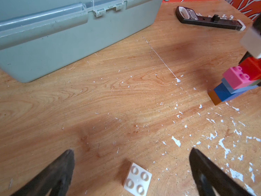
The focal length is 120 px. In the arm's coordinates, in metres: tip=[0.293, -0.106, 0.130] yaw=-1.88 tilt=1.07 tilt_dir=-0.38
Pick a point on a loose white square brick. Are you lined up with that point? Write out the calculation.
Loose white square brick: at (137, 179)
Spot straight below the gripper: (122, 163)
Gap right in the image ≈ 0.021 m
Gap up in the image ≈ -0.019 m
Image right, in the arm's axes = (cos(yaw), sin(yaw)) = (cos(-1.88), sin(-1.88)) = (-0.304, -0.953)
Image up, in the arm's axes = (-sin(yaw), cos(yaw)) = (0.953, -0.304)
Move = gap right × image right + gap up × image up = 0.021 × (-0.304, -0.953) + (-0.019) × (0.953, -0.304) = (-0.024, -0.014) m
Target = tip + move = (0.293, -0.106) + (-0.024, -0.014) = (0.269, -0.120) m
Distance to move = √((-0.024)² + (-0.014)²) = 0.028 m
Lined up (within 0.02 m)? 0.028 ≥ 0.02, so no
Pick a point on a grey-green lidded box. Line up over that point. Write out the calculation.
Grey-green lidded box: at (52, 33)
Spot straight below the gripper: (122, 163)
Gap right in the image ≈ -0.128 m
Gap up in the image ≈ 0.168 m
Image right, in the arm's axes = (cos(yaw), sin(yaw)) = (cos(-1.88), sin(-1.88)) = (-0.304, -0.953)
Image up, in the arm's axes = (-sin(yaw), cos(yaw)) = (0.953, -0.304)
Move = gap right × image right + gap up × image up = -0.128 × (-0.304, -0.953) + 0.168 × (0.953, -0.304) = (0.199, 0.071) m
Target = tip + move = (0.293, -0.106) + (0.199, 0.071) = (0.492, -0.035) m
Distance to move = √(0.199² + 0.071²) = 0.211 m
Lined up to begin with (within 0.02 m)? 0.211 ≥ 0.02, so no
